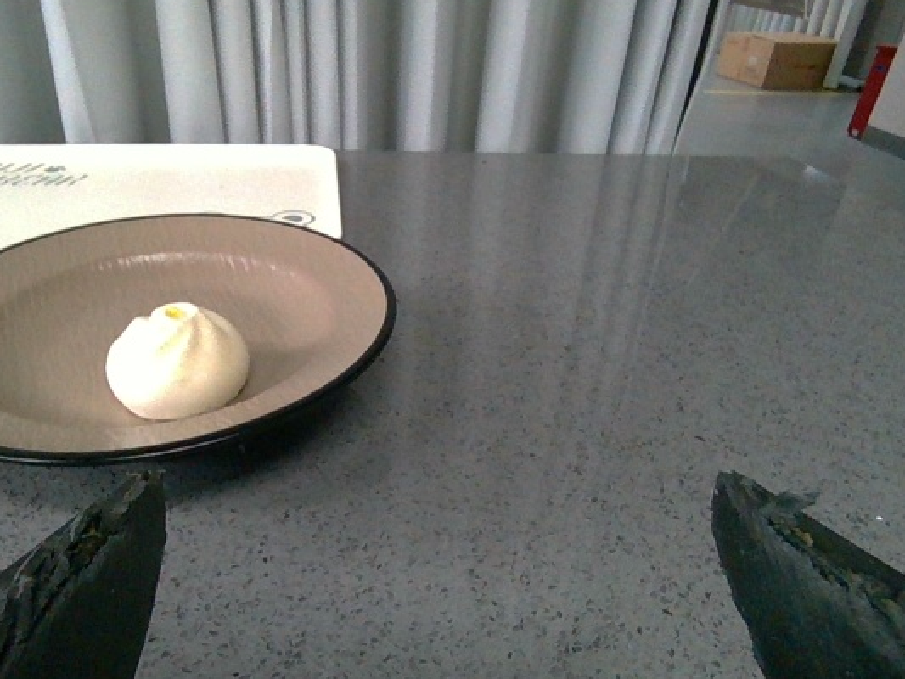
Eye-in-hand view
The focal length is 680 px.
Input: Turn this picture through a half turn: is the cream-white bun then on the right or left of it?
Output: right
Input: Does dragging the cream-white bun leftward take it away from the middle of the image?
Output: yes
